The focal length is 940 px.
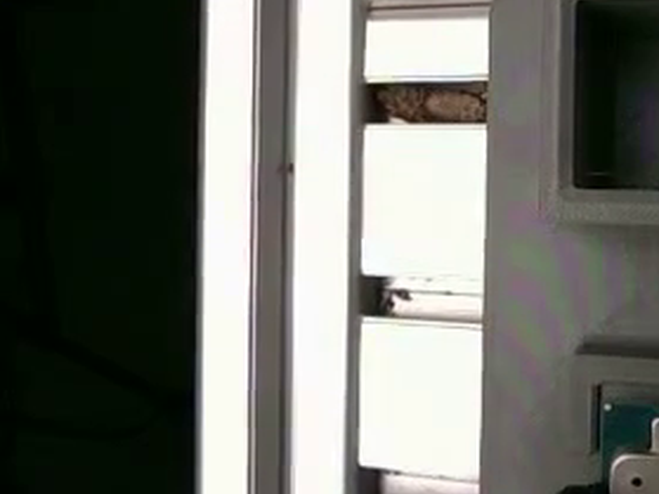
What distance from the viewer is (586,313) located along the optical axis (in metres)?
0.166

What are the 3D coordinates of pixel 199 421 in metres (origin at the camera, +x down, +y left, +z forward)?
(0.035, 0.026, 0.190)

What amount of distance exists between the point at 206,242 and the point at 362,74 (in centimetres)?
4.7

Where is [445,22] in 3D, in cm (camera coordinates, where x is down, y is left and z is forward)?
(-4.3, -2.2, 17.6)

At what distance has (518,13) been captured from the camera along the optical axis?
0.168 metres

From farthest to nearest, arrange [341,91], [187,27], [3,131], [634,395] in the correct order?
[3,131]
[187,27]
[341,91]
[634,395]

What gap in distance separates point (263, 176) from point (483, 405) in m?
0.062

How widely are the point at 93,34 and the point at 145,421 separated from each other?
1.591 ft

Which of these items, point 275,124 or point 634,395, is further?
point 275,124

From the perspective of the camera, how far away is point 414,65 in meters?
0.179

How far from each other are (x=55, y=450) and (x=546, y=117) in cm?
116.7

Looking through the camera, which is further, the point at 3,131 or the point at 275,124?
the point at 3,131

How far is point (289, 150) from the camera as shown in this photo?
0.626 ft

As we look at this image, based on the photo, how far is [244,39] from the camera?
0.620 feet

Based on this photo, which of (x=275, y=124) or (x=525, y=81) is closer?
(x=525, y=81)

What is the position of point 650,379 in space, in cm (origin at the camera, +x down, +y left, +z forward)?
(2.2, -5.4, 15.9)

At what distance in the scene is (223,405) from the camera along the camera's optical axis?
18.5 centimetres

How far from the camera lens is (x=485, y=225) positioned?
173 mm

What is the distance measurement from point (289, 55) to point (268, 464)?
81 millimetres

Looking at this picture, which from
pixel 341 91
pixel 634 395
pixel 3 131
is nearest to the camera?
pixel 634 395

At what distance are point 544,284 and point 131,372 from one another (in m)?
1.045

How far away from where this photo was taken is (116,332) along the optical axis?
1.172 meters

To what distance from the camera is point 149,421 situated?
1.156 metres
